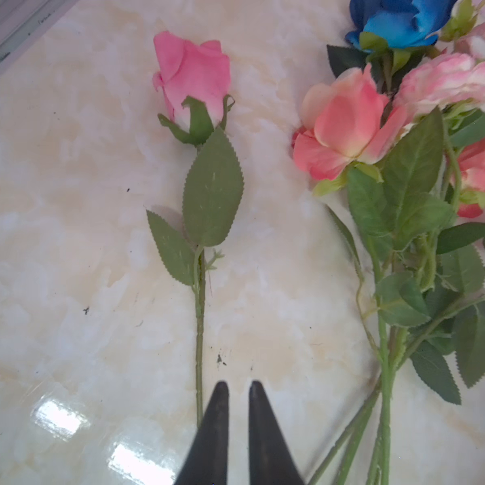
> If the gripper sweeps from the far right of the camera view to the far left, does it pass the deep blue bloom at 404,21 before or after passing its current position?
Before.
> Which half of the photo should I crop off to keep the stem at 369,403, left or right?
Left.
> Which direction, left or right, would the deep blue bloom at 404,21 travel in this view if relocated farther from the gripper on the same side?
Right.
